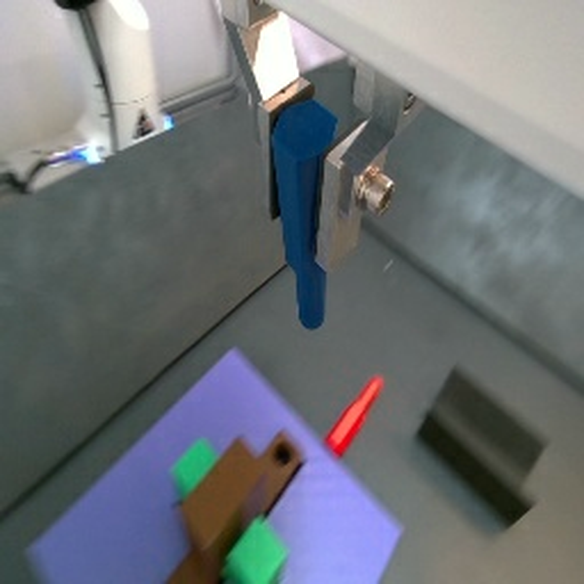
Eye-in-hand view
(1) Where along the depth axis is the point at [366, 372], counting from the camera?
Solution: 0.493 metres
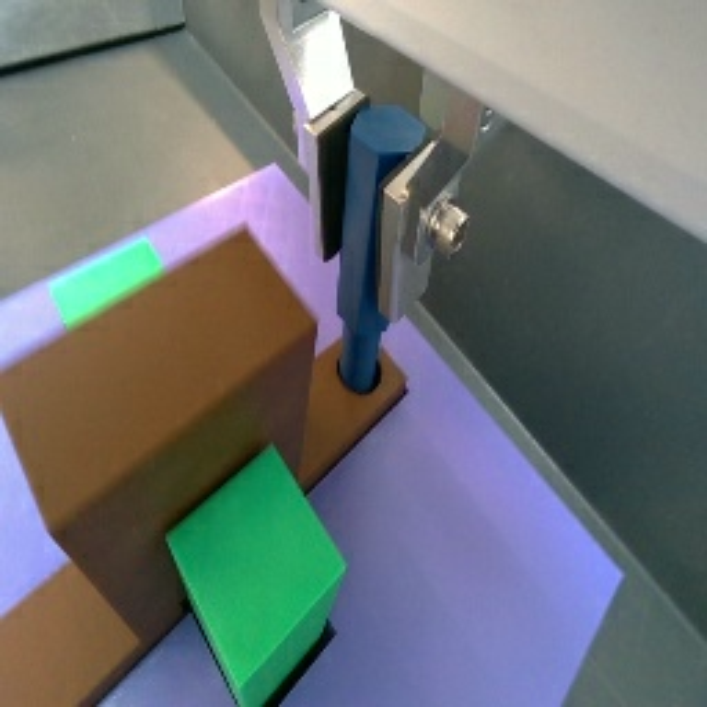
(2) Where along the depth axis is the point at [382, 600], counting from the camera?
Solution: 0.151 metres
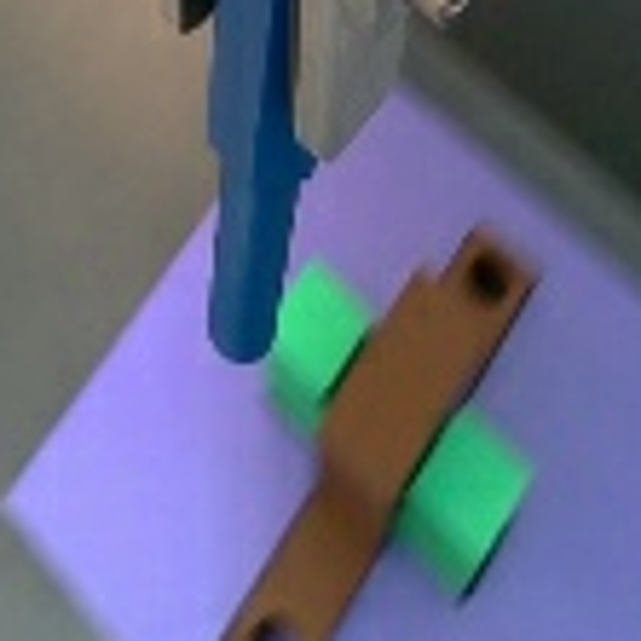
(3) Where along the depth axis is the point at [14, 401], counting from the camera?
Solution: 0.444 metres
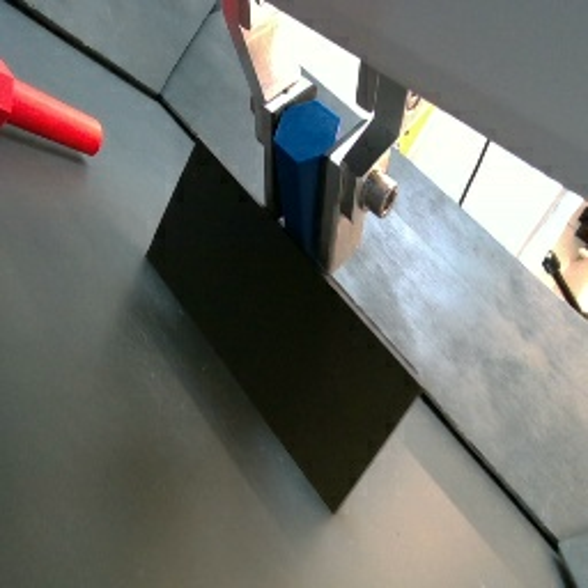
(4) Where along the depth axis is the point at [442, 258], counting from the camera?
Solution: 0.405 metres
